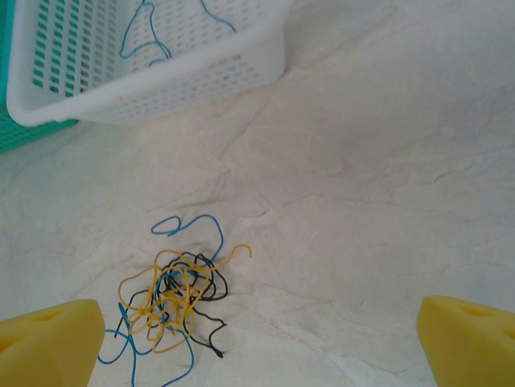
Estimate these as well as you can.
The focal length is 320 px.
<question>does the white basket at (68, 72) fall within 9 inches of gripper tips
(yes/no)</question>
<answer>No</answer>
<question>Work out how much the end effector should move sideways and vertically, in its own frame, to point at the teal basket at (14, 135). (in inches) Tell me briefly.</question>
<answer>Go 11.6 inches to the left and 1.2 inches down.</answer>
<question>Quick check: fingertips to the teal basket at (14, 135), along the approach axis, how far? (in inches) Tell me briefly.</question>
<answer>It's 12.0 inches.</answer>
